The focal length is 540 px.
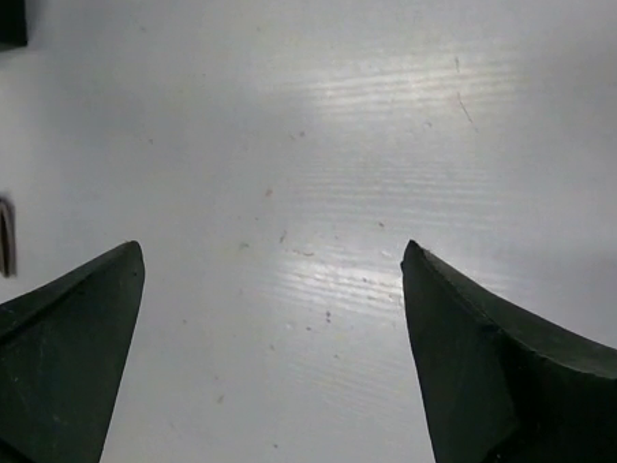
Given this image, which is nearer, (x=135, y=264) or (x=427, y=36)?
(x=135, y=264)

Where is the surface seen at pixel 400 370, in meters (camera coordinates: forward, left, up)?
(0.289, -0.048, -0.073)

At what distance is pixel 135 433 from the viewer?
0.42m

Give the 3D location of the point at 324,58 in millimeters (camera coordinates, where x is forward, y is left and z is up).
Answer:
(283, -8, 93)

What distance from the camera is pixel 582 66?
0.725ft

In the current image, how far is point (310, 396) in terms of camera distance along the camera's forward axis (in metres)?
0.32

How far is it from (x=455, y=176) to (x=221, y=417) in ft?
0.74

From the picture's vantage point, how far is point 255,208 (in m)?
0.32

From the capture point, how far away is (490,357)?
0.09 m

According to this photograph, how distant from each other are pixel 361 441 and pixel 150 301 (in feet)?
0.58

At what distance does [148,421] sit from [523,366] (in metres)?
0.39

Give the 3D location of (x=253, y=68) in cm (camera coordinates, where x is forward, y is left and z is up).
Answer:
(30.9, 3.3, 9.6)

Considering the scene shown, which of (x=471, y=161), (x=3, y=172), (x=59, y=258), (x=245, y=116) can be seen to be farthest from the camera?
(x=3, y=172)

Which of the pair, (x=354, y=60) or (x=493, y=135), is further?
(x=354, y=60)

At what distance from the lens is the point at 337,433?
316mm

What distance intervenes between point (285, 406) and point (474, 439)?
0.25m

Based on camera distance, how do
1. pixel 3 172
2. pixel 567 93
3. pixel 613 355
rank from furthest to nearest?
1. pixel 3 172
2. pixel 567 93
3. pixel 613 355

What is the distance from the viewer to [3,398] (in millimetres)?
78

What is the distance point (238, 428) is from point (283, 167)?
0.576 ft

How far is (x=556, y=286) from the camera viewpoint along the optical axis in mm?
241

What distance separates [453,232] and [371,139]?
6.2 cm

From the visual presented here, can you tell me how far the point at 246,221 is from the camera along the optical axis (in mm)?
329

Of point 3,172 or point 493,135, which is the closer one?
point 493,135
